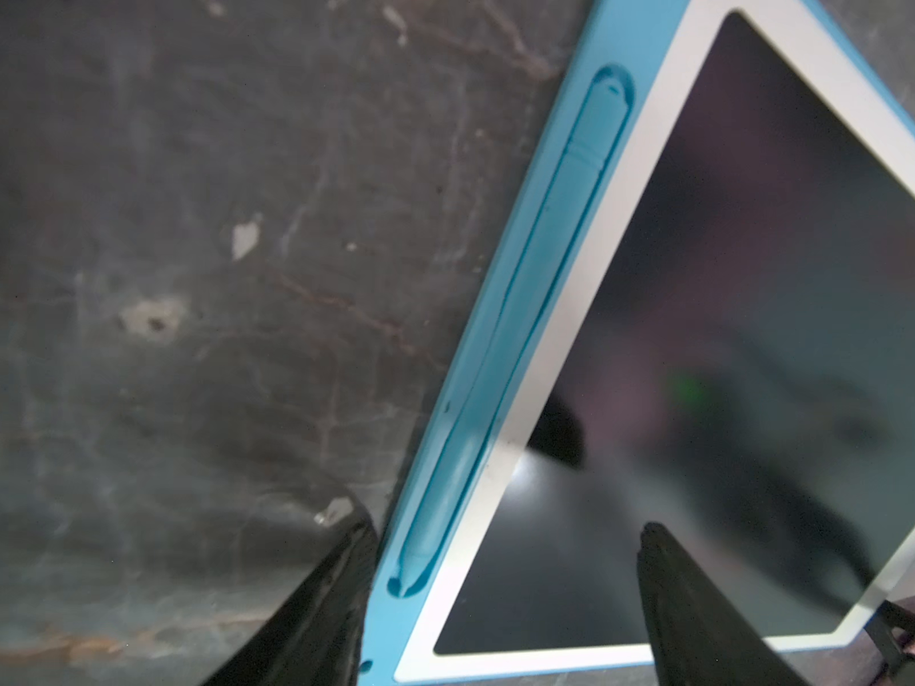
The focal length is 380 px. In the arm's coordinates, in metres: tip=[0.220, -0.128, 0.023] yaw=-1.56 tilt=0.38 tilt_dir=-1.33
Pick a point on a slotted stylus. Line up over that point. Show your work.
Slotted stylus: at (527, 294)
Where the gripper would land: (493, 524)
Error right in the image ≈ 0.010 m
Error up in the image ≈ 0.059 m
Image right, in the arm's axes = (cos(yaw), sin(yaw)) = (cos(-1.56), sin(-1.56)) = (0.011, -1.000)
Image up, in the arm's axes = (-sin(yaw), cos(yaw)) = (1.000, 0.011)
Move = error right × image right + error up × image up = 0.010 × (0.011, -1.000) + 0.059 × (1.000, 0.011) = (0.059, -0.009) m
Target = tip + move = (0.220, -0.128) + (0.059, -0.009) = (0.279, -0.137) m
Length of the move = √(0.059² + (-0.009)²) = 0.060 m
Lined up already (within 0.02 m)? 0.060 ≥ 0.02, so no
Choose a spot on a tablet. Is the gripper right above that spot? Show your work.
Tablet: at (785, 296)
Where the gripper would land: (493, 524)
Error right in the image ≈ 0.083 m
Error up in the image ≈ 0.052 m
Image right, in the arm's axes = (cos(yaw), sin(yaw)) = (cos(-1.56), sin(-1.56)) = (0.011, -1.000)
Image up, in the arm's axes = (-sin(yaw), cos(yaw)) = (1.000, 0.011)
Move = error right × image right + error up × image up = 0.083 × (0.011, -1.000) + 0.052 × (1.000, 0.011) = (0.053, -0.082) m
Target = tip + move = (0.220, -0.128) + (0.053, -0.082) = (0.273, -0.210) m
Length of the move = √(0.053² + (-0.082)²) = 0.098 m
Lined up (within 0.02 m)? 0.098 ≥ 0.02, so no
